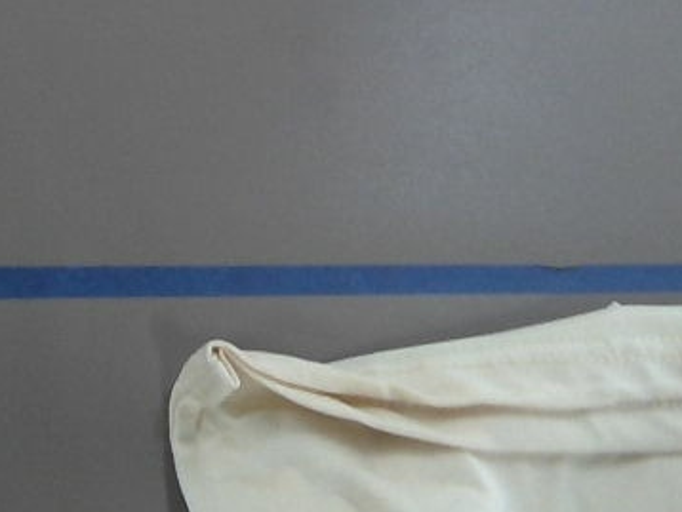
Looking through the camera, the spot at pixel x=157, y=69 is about 29.1cm away.
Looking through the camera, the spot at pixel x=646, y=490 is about 27.9cm away.
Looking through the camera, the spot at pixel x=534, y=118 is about 32.3cm away.
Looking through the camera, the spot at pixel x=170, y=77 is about 29.2cm away.
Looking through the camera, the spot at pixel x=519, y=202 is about 31.0cm away.
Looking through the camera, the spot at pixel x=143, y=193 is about 27.6cm away.
